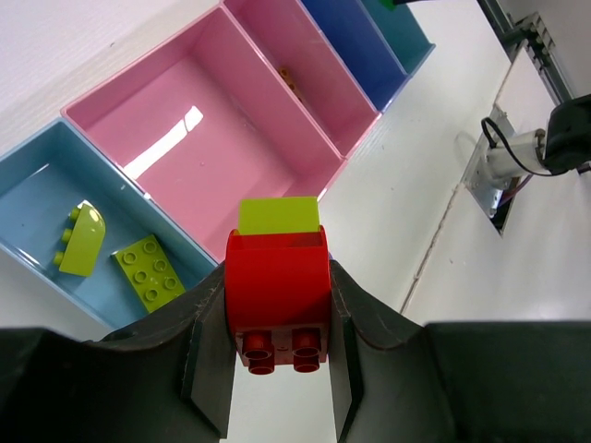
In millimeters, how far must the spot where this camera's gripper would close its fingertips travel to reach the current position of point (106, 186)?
175

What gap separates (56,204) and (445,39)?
59.7cm

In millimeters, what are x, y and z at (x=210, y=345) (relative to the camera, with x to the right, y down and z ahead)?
(-23, 33, 95)

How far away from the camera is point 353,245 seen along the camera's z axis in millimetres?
420

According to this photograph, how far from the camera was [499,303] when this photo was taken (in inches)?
22.40

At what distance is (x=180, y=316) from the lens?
3.46 inches

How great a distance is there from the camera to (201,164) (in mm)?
326

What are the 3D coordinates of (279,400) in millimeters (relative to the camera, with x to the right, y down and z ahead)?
(-19, 171, 345)

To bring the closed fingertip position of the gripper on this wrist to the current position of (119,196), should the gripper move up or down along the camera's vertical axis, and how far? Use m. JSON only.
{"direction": "up", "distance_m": 0.037}

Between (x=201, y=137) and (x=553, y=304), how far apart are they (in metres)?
0.70

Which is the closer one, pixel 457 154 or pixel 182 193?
pixel 182 193

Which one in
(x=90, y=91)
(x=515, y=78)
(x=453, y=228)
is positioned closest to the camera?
(x=90, y=91)

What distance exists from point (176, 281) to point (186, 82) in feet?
0.59

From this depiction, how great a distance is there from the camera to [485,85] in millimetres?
636

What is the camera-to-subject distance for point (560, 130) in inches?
19.19

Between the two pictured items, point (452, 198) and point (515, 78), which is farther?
point (515, 78)

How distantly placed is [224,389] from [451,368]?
0.10 metres

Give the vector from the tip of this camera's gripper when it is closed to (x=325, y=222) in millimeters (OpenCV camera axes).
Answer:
(36, -17, 252)

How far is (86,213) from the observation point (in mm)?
244

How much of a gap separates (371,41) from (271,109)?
0.15 m

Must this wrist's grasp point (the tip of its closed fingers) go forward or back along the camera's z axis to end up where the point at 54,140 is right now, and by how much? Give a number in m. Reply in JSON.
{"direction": "forward", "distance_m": 0.080}

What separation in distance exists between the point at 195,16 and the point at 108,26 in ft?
0.27

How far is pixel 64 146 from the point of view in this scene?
0.783ft

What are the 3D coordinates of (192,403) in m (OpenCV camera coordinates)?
(-0.023, 0.040, 0.079)

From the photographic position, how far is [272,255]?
0.378ft

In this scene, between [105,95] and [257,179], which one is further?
[257,179]

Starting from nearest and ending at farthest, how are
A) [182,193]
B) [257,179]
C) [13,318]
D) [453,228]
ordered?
1. [13,318]
2. [182,193]
3. [257,179]
4. [453,228]
